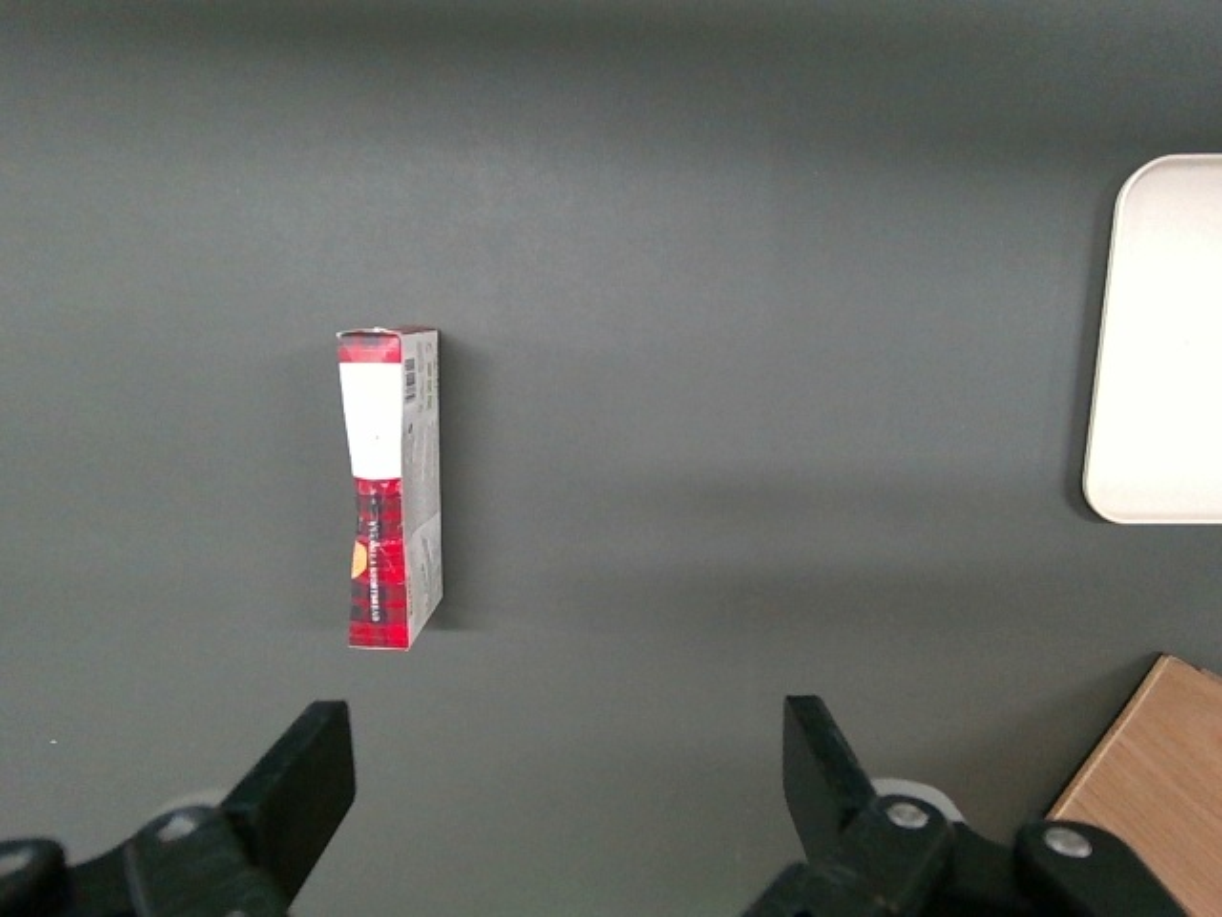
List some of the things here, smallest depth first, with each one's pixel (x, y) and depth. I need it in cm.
- red and white box: [390, 377], 43.2 cm
- brown wooden block: [1154, 780], 54.0 cm
- white tray: [1154, 453], 54.8 cm

